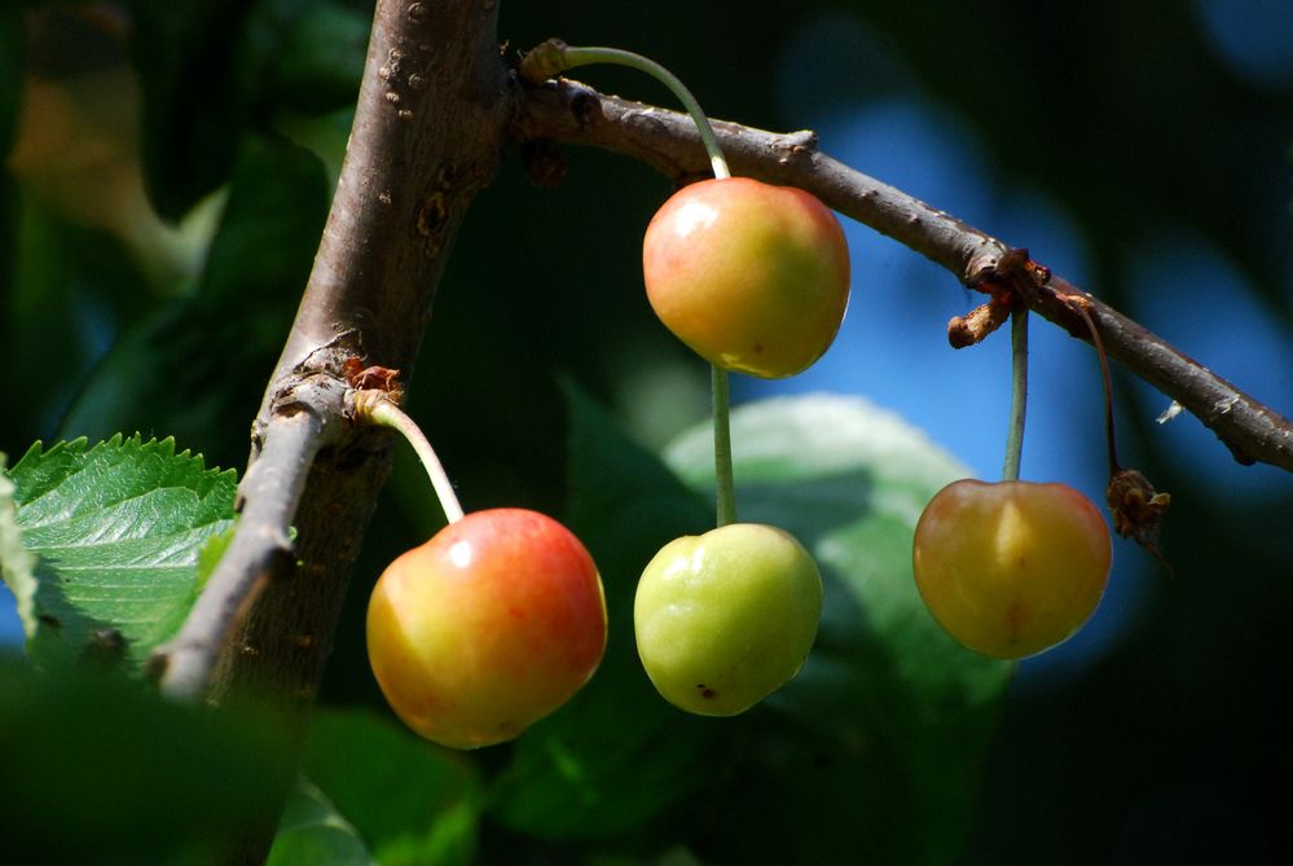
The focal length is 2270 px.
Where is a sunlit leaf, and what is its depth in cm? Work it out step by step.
Location: (115, 540)
Edges: (64, 659), (159, 442)
Apparent size = √((159 − 64)² + (659 − 442)²) = 237 px
Real size ≈ 2.2 cm
Distance from the camera = focal length × real size / apparent size = 2270 × 2.2 / 237 = 21.1 cm
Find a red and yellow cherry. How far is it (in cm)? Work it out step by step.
Location: (487, 628)
Edges: (394, 708), (583, 545)
Apparent size = √((583 − 394)² + (708 − 545)²) = 250 px
Real size ≈ 2.2 cm
Distance from the camera = focal length × real size / apparent size = 2270 × 2.2 / 250 = 20.0 cm
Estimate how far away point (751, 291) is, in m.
0.21
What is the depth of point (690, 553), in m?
0.22
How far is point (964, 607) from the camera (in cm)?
21.7
